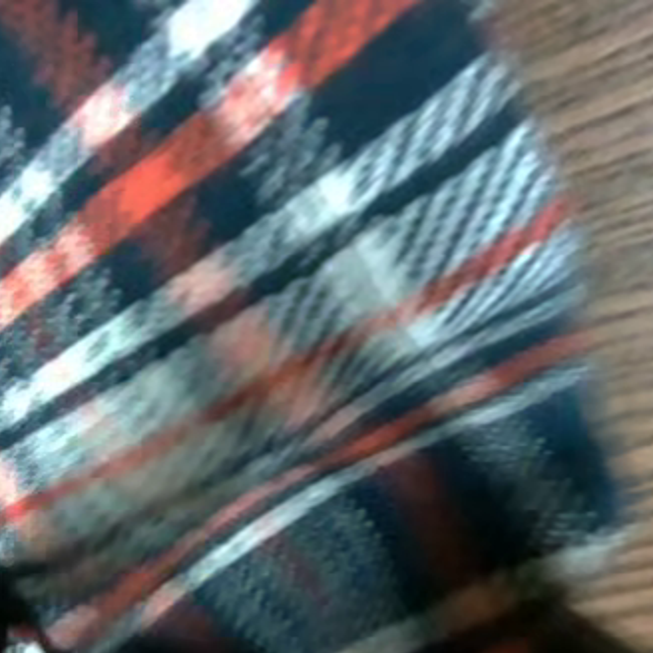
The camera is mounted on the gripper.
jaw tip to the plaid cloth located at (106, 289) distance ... 5.3 cm
